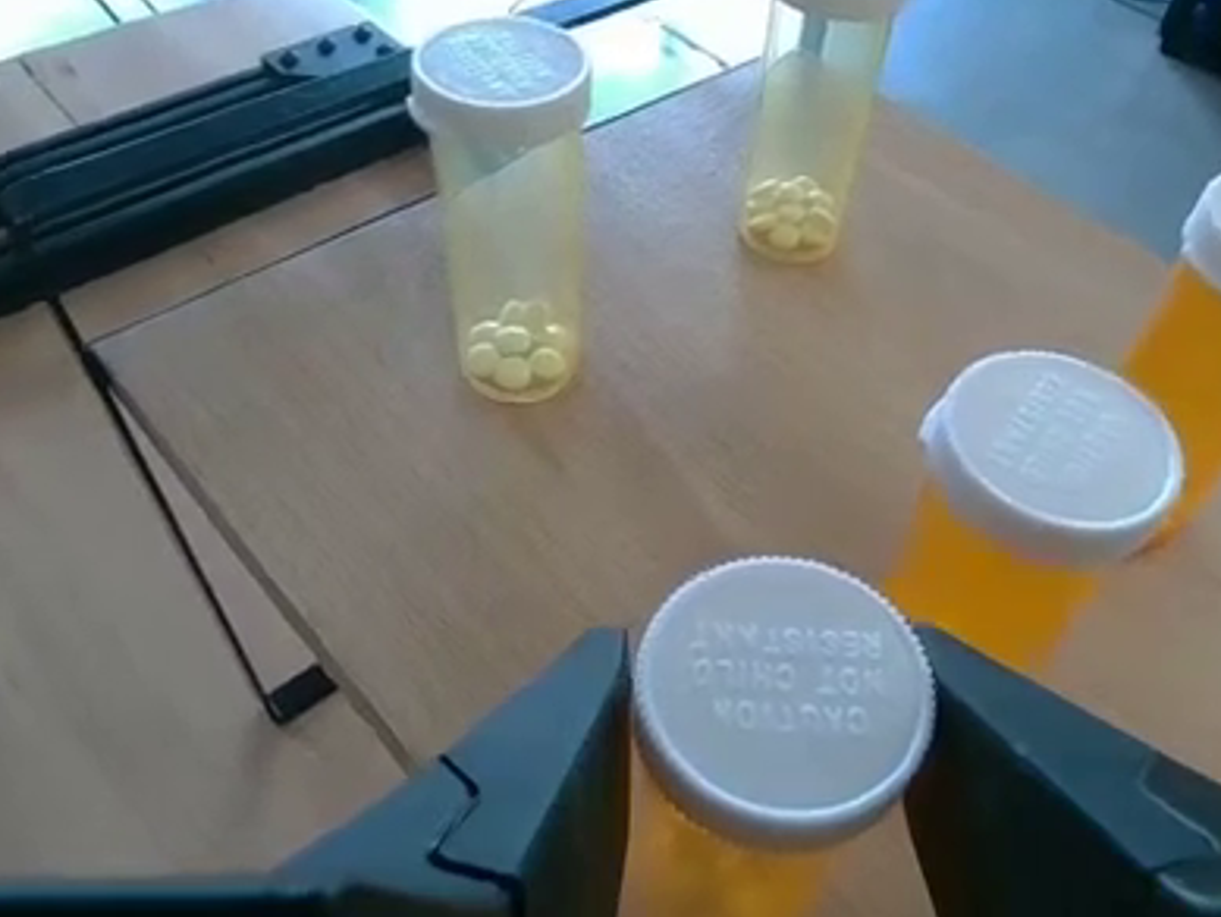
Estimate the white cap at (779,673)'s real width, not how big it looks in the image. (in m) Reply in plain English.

The real-world width of the white cap at (779,673) is close to 0.026 meters.

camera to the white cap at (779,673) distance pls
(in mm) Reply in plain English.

The camera sees the white cap at (779,673) at a depth of 91 millimeters.

